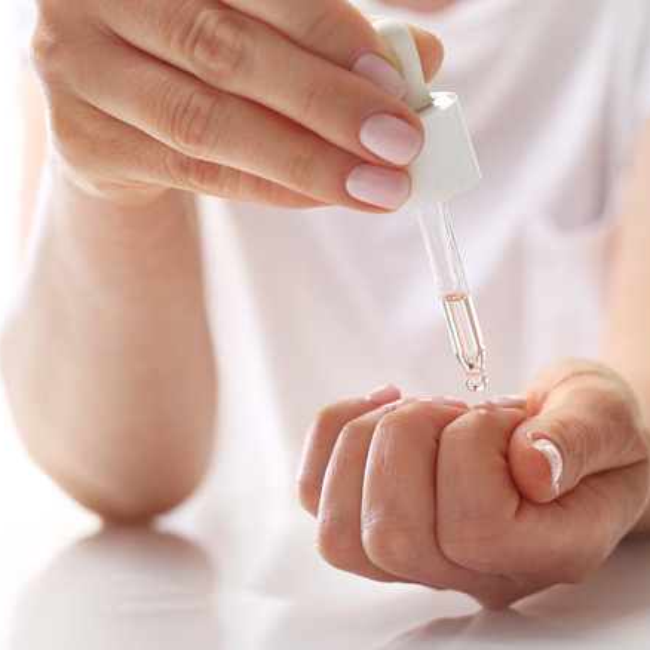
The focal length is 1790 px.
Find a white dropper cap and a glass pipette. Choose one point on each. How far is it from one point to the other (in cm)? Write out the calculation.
White dropper cap: at (438, 125), depth ~ 48.4 cm
Glass pipette: at (437, 189), depth ~ 48.8 cm
Offset across the image ~ 1.7 cm
Depth offset = 48.8 - 48.4 = 0.4 cm
Total distance = sqrt(offset across the image**2 + depth offset**2) = sqrt(1.7**2 + 0.4**2) = 1.7 cm
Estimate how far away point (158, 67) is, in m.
0.503
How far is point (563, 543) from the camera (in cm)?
51.9
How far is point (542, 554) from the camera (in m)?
0.516
